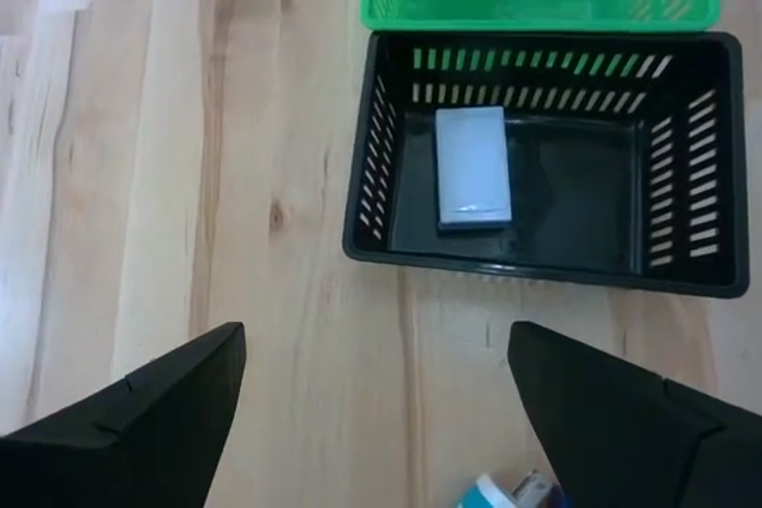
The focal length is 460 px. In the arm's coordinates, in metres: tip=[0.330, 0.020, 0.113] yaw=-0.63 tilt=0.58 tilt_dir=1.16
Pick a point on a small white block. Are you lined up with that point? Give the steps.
Small white block: pixel (472, 148)
Where the gripper would land: (396, 349)
Offset right in the image ~ 0.042 m
Offset up in the image ~ 0.100 m
Image right, in the arm's axes = (cos(yaw), sin(yaw)) = (cos(-0.63), sin(-0.63)) = (0.808, -0.589)
Image up, in the arm's axes = (-sin(yaw), cos(yaw)) = (0.589, 0.808)
Move = offset right * image right + offset up * image up = 0.042 * (0.808, -0.589) + 0.100 * (0.589, 0.808) = (0.093, 0.056) m
New position = tip + move = (0.330, 0.020) + (0.093, 0.056) = (0.423, 0.076) m
Length of the move = sqrt(0.093**2 + 0.056**2) = 0.109 m
Lined up (within 0.02 m)? 0.109 >= 0.02, so no
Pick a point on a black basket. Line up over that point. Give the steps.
Black basket: pixel (623, 103)
Where the gripper would land: (396, 349)
Offset right in the image ~ 0.118 m
Offset up in the image ~ 0.121 m
Image right, in the arm's axes = (cos(yaw), sin(yaw)) = (cos(-0.63), sin(-0.63)) = (0.808, -0.589)
Image up, in the arm's axes = (-sin(yaw), cos(yaw)) = (0.589, 0.808)
Move = offset right * image right + offset up * image up = 0.118 * (0.808, -0.589) + 0.121 * (0.589, 0.808) = (0.167, 0.028) m
New position = tip + move = (0.330, 0.020) + (0.167, 0.028) = (0.497, 0.048) m
Length of the move = sqrt(0.167**2 + 0.028**2) = 0.169 m
Lined up before moving (within 0.02 m)? 0.169 >= 0.02, so no
